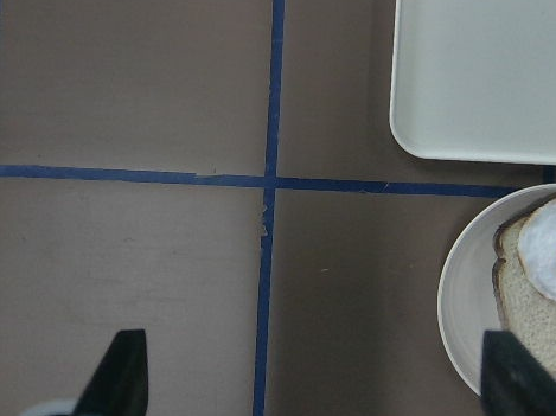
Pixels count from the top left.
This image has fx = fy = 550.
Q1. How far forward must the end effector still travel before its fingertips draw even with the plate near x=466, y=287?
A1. 30.3 cm

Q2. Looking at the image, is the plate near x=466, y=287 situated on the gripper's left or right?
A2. Right

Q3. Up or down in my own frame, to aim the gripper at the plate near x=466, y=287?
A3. Down

